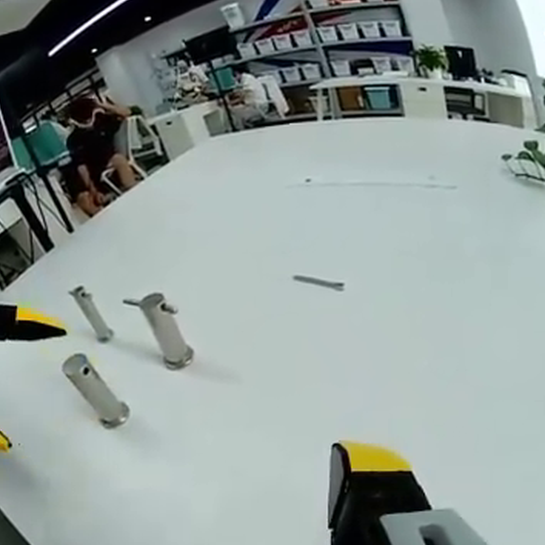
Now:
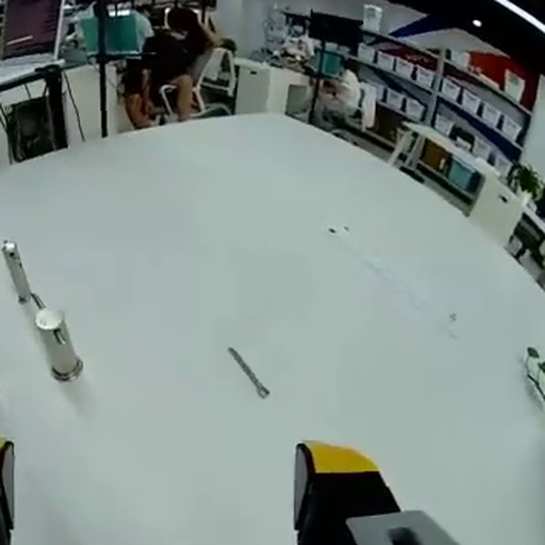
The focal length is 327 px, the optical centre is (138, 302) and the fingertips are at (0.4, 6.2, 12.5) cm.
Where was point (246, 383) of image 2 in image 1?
[322, 290]
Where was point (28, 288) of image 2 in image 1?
[105, 326]
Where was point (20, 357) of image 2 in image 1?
[132, 374]
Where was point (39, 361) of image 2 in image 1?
[151, 367]
